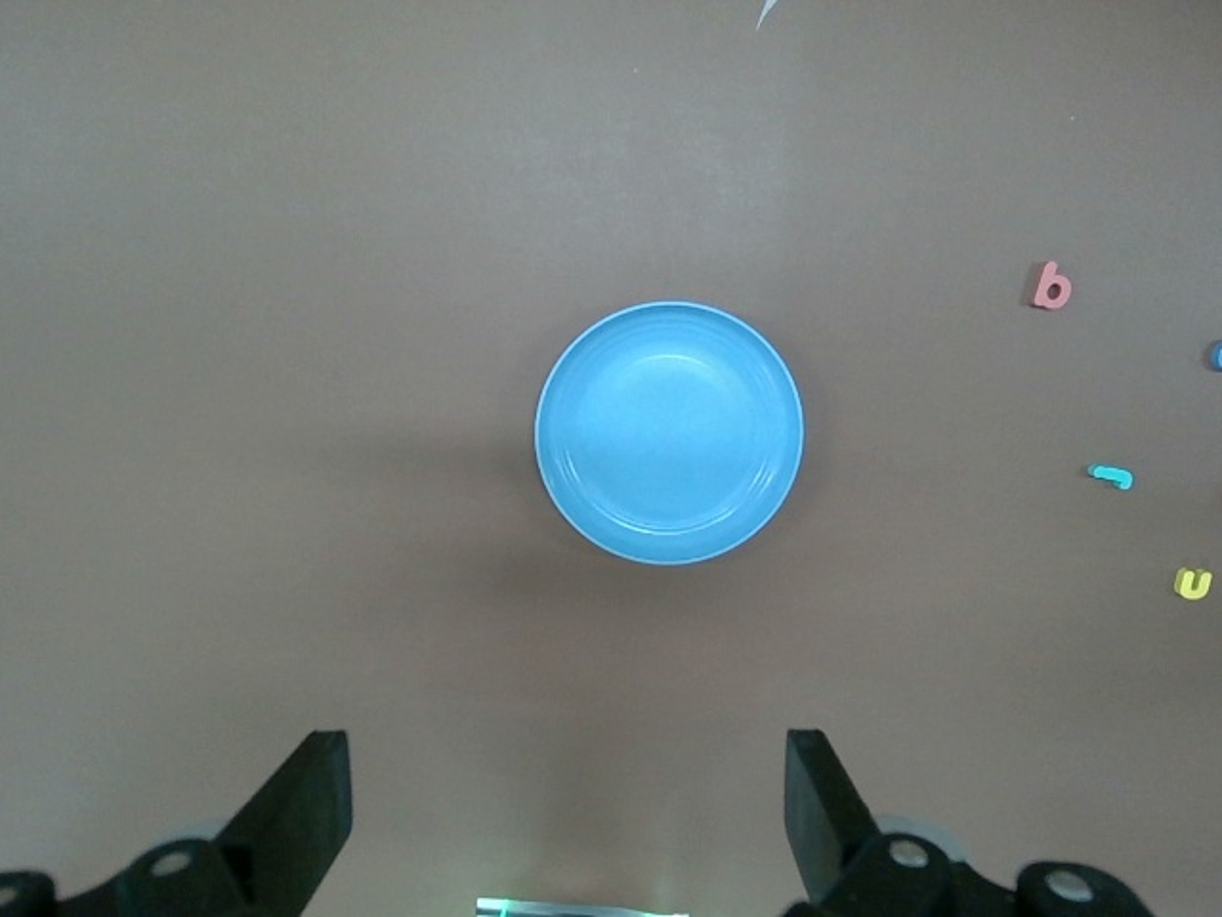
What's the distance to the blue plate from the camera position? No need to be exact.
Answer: The blue plate lies at roughly 56 cm from the camera.
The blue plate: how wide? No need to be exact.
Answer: Side to side, the width of the blue plate is about 20 cm.
